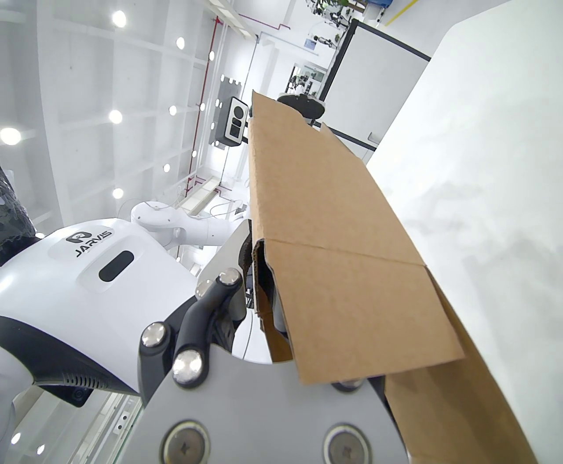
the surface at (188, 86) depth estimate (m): 5.25
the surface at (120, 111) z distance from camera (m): 3.92
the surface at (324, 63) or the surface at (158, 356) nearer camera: surface at (158, 356)
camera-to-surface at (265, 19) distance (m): 5.32
